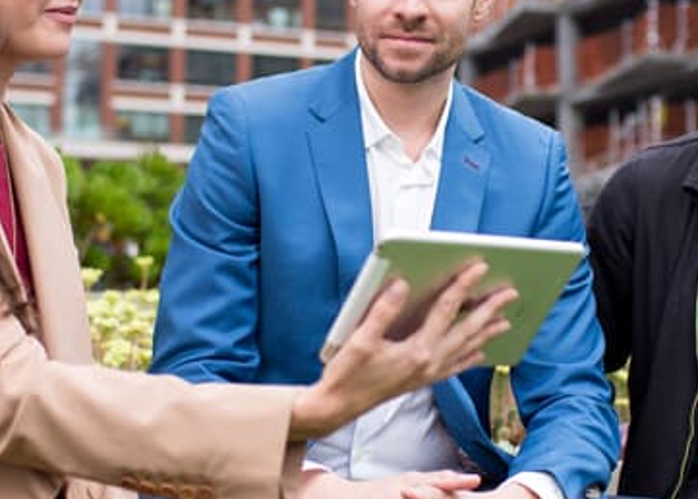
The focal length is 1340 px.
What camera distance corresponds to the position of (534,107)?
124ft

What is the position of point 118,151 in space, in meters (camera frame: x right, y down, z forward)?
(-8.36, -3.55, 49.34)

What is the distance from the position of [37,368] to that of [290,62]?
5085 centimetres

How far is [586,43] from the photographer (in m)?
35.2

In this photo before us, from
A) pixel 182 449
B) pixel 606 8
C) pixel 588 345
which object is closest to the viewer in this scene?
pixel 182 449

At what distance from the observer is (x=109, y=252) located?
692cm

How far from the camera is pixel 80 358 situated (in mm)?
2209

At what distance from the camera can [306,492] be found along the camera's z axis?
2.47m

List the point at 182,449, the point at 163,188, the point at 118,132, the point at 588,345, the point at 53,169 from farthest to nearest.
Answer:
the point at 118,132 > the point at 163,188 > the point at 588,345 > the point at 53,169 > the point at 182,449

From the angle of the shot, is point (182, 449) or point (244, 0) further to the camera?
point (244, 0)

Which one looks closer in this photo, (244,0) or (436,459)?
(436,459)

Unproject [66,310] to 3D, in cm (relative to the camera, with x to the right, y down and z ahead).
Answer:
(-45, 10, 219)

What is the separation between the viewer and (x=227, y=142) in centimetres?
282

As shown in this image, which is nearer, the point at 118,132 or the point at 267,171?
the point at 267,171

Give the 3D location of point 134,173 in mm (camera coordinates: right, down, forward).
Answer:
(-1148, -410, 7263)

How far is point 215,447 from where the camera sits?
185 centimetres

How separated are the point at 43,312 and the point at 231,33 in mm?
50803

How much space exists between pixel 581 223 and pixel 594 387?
433 millimetres

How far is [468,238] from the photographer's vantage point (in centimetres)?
179

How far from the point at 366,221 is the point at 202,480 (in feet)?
3.32

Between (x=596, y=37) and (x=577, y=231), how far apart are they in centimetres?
3283

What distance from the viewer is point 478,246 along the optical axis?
1800mm

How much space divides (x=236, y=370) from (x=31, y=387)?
0.84 metres
